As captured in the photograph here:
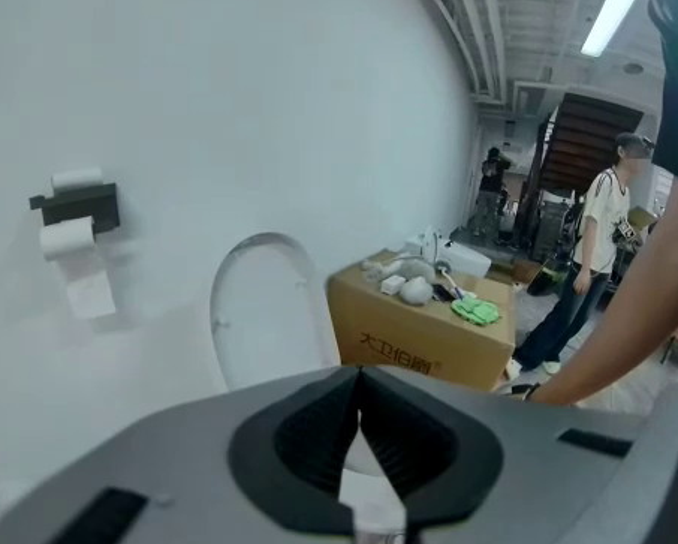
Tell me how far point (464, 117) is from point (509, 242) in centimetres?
214.4

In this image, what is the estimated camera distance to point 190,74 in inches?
14.20

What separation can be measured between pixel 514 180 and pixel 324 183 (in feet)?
14.195

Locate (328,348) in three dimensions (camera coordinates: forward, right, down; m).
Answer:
(0.750, -0.037, 0.259)

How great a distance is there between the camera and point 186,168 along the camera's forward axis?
452 mm

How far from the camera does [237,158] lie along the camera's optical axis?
0.542m

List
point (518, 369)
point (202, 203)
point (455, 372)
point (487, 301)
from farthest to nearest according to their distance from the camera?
point (518, 369), point (487, 301), point (455, 372), point (202, 203)

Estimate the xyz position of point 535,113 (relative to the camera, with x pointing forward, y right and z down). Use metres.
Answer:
(2.385, 3.139, -2.525)

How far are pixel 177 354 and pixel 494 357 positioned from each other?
0.993 metres

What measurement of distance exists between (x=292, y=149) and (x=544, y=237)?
313.6cm

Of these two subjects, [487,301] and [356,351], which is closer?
[487,301]

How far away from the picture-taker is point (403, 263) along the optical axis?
113.1cm

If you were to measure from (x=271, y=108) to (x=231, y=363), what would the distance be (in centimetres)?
68.7

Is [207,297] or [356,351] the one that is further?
[356,351]

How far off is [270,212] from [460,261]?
1823mm

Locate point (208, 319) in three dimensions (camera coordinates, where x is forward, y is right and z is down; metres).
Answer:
(0.396, -0.245, 0.092)

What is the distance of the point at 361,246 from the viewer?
1.182 metres

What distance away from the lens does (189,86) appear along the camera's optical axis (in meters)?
0.372

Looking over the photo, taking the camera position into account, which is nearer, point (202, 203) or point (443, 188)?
point (202, 203)

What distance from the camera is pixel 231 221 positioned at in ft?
1.950

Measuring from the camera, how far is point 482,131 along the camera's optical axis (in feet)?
10.552

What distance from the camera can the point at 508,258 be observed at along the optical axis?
2567 mm

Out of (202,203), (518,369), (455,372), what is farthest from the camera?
(518,369)
